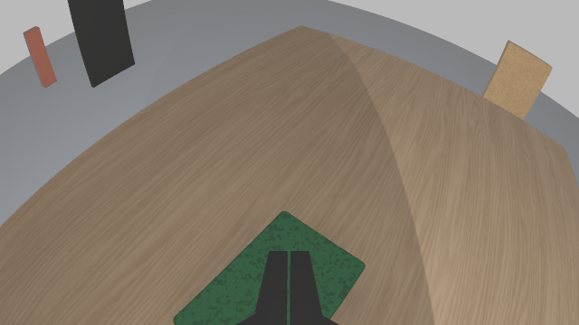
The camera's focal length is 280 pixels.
- EE vertical move in image to aim at the sponge: down
- Own-frame vertical end effector shift toward the surface at x=280, y=126: up
- left-right and up-down from the gripper axis to the surface at x=184, y=126 (centimeters; count left and up as positive): (11.9, 2.3)
- gripper approach distance the sponge (centimeters): 4.9
